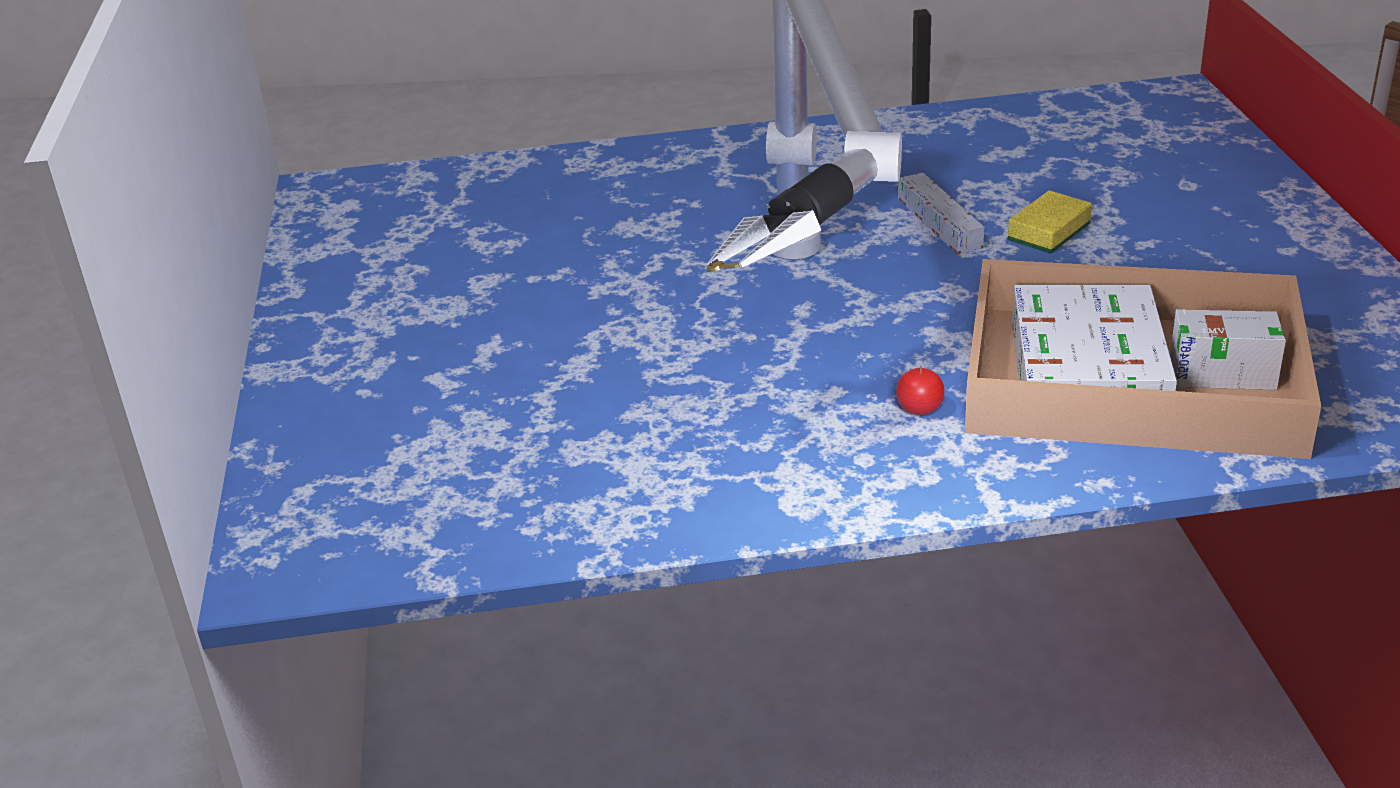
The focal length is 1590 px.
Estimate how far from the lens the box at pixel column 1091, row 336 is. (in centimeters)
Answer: 199
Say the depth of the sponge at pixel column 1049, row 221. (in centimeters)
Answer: 230
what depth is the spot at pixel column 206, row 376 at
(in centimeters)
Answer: 192
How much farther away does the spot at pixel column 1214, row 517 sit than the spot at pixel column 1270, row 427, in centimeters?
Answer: 114
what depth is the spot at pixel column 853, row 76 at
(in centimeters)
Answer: 197
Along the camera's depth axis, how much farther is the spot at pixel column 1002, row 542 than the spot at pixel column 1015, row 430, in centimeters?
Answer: 122
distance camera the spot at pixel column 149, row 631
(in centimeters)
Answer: 307
